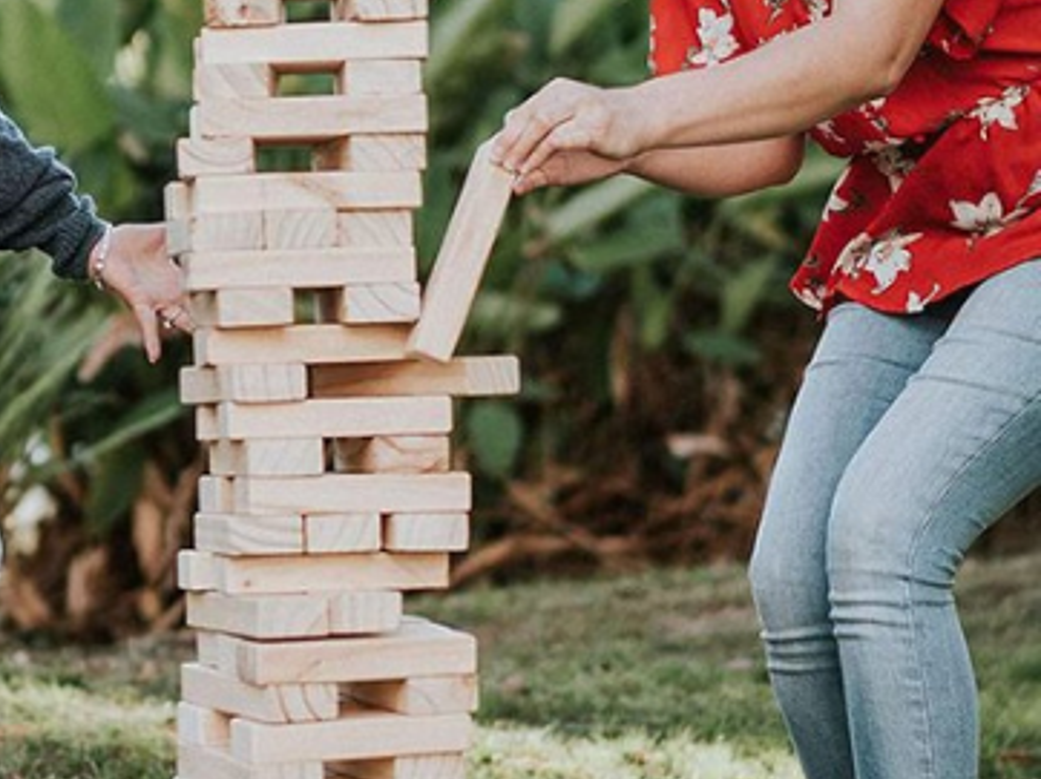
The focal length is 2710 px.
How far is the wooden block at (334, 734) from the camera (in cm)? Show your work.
Edges: (228, 742), (472, 733)
Physical size ~ 28.0 cm
Size in pixels = sqrt((472 - 228)**2 + (742 - 733)**2) = 244 px
Distance from the camera = focal length * physical size / size in pixels = 2710 * 28.0 / 244 = 311.0 cm
